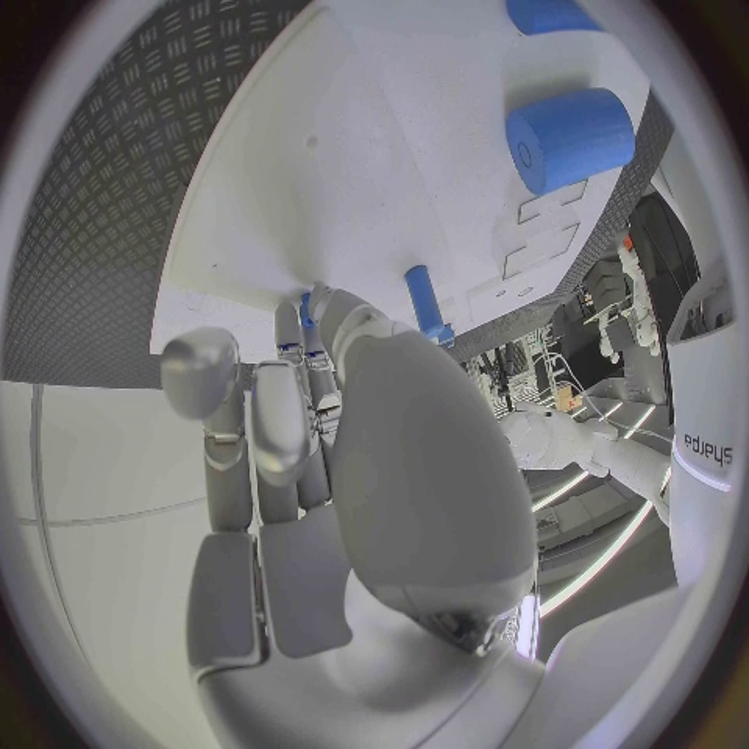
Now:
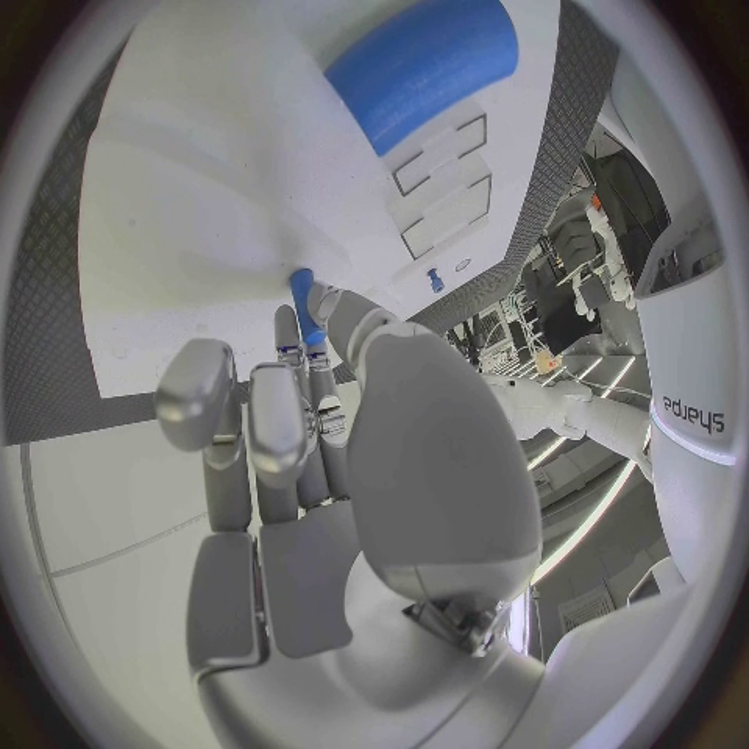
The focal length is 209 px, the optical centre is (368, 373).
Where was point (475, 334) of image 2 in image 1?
[507, 361]
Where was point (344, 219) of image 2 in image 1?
[464, 229]
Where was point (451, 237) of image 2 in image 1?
[527, 267]
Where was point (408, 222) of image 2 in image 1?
[514, 247]
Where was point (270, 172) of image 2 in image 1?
[433, 164]
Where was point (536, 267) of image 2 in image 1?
[564, 302]
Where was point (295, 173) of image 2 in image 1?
[450, 175]
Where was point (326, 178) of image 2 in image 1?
[468, 189]
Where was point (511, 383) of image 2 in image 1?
[547, 413]
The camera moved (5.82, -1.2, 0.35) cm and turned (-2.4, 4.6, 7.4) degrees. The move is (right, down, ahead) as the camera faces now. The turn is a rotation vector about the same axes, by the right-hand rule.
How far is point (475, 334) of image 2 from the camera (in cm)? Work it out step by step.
Match in image 1: (507, 361)
Lens distortion: too large to triangulate
Estimated depth ~ 79.0 cm
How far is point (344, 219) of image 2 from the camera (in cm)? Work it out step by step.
Match in image 1: (464, 229)
Lens distortion: too large to triangulate
Estimated depth ~ 11.5 cm
